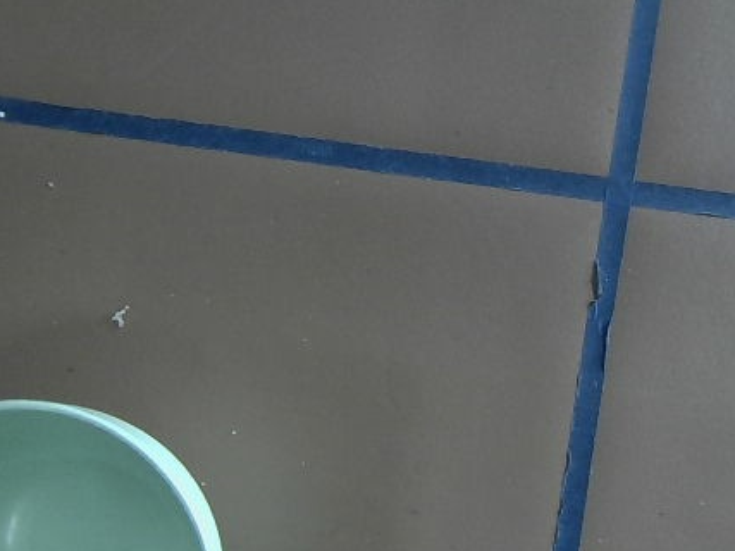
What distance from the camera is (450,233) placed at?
1.046ft

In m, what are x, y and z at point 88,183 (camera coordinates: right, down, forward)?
(-0.113, -0.038, 0.338)

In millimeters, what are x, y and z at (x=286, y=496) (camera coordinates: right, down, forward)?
(-33, 91, 328)

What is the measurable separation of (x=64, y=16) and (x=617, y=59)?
8.83 inches

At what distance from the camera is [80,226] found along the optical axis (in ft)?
1.110

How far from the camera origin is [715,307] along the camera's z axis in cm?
30.6

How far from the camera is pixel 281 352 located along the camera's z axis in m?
0.328

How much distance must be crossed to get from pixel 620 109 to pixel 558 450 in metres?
0.138

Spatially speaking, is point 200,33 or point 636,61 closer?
point 636,61

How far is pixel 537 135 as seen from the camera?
31.4cm

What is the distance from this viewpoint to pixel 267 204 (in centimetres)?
32.8

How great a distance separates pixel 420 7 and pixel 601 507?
0.699 feet

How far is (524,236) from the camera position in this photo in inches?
12.41

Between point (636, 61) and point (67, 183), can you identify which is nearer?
point (636, 61)

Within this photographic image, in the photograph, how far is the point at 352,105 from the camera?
324 mm

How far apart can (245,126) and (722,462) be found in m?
0.234

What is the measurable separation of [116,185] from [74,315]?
56mm

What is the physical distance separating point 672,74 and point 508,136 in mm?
69

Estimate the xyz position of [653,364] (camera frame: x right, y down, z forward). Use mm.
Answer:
(114, 35, 309)

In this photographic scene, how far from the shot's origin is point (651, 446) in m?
0.309
